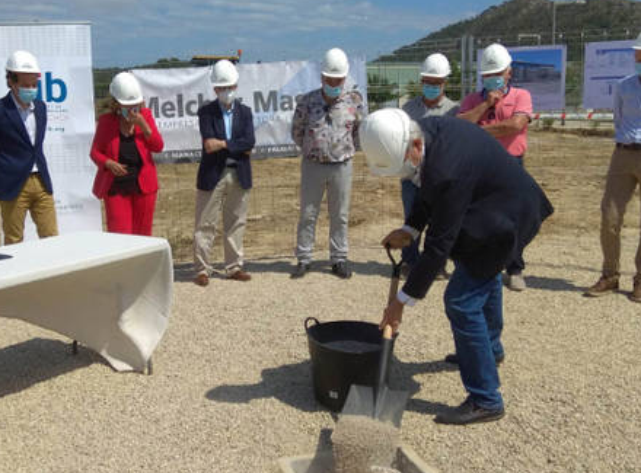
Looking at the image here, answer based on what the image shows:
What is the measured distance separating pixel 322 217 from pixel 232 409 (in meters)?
6.62

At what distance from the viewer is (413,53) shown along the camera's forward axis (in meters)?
11.8

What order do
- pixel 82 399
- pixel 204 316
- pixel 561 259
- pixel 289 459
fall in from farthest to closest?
pixel 561 259 → pixel 204 316 → pixel 82 399 → pixel 289 459

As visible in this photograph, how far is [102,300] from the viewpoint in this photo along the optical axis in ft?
16.0

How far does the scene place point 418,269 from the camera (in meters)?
3.68

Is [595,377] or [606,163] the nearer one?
[595,377]

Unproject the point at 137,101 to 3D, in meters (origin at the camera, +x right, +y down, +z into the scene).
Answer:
(-1.50, -1.11, 5.98)

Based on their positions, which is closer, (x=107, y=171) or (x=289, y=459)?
(x=289, y=459)

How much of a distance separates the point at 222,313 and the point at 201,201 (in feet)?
4.13

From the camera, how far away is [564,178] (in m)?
14.3

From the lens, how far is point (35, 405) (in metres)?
4.38

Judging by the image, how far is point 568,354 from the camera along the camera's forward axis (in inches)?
205

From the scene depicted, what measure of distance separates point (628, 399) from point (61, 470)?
10.4 ft

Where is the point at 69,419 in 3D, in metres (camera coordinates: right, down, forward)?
(-1.43, 1.05, 4.20)

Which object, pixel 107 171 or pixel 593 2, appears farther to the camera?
pixel 593 2

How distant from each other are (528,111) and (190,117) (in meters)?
3.66

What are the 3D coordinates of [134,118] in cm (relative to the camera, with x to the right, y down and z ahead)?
(-153, -97, 604)

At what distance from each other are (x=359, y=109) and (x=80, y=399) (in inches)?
149

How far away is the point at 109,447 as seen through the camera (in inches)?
153

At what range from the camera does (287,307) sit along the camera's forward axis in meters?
6.26

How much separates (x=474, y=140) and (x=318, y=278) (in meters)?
3.57

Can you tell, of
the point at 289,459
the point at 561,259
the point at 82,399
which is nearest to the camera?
the point at 289,459

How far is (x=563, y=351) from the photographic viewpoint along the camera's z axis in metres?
5.27
